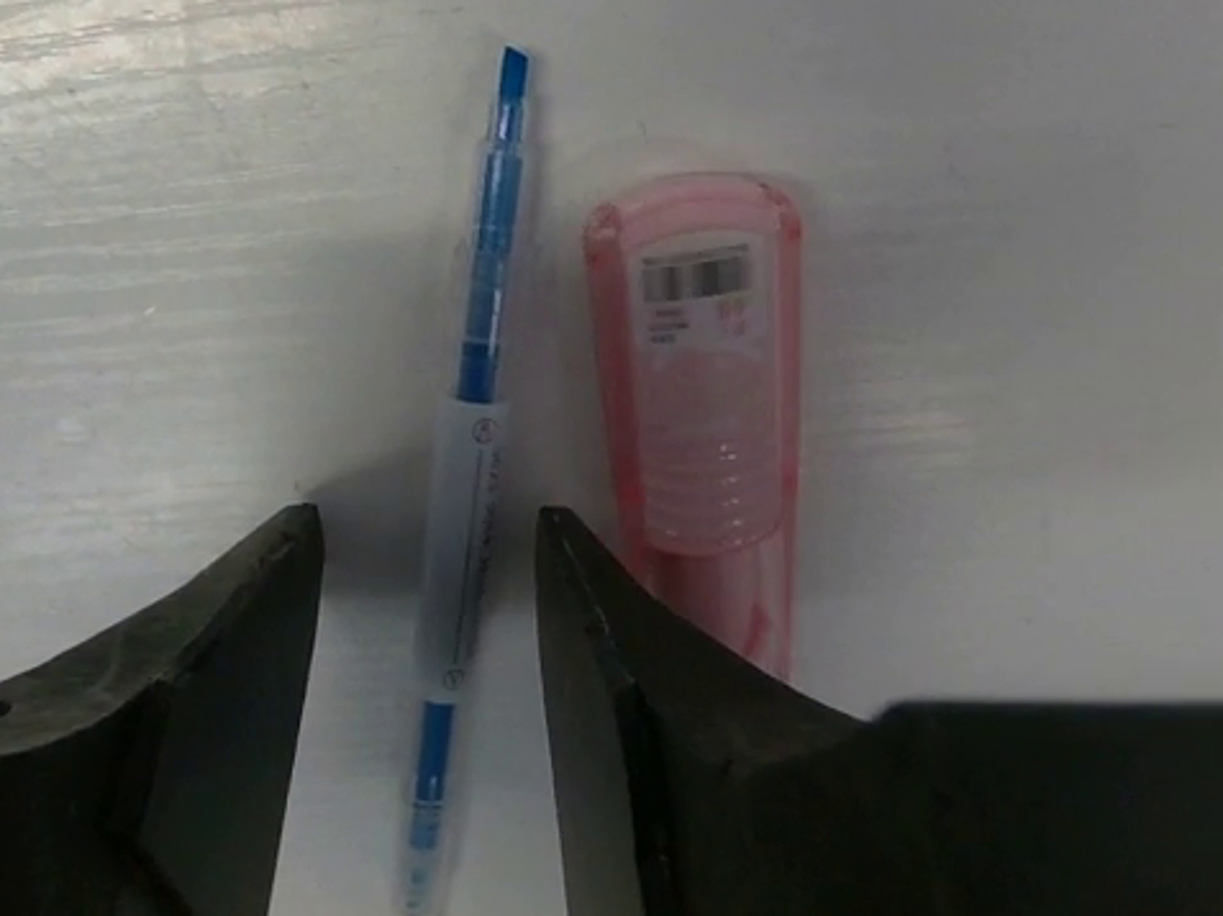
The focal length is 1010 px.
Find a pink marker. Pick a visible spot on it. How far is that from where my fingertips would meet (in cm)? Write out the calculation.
Where the fingertips would meet: at (423, 532), depth ≈ 14.9 cm
Pink marker: at (698, 386), depth ≈ 13.3 cm
Forward = object depth - fingertip depth = 13.3 - 14.9 = -1.6 cm
Right of the fingertips ≈ 3.7 cm
Down from the fingertips ≈ -2.1 cm
Total distance = sqrt(forward^2 + right^2 + down^2) = sqrt((-1.6)^2 + 3.7^2 + (-2.1)^2) = 4.5 cm
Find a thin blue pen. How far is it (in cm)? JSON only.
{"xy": [480, 345], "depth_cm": 13.8}
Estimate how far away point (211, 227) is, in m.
0.134
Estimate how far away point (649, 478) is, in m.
0.138
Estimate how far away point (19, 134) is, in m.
0.130
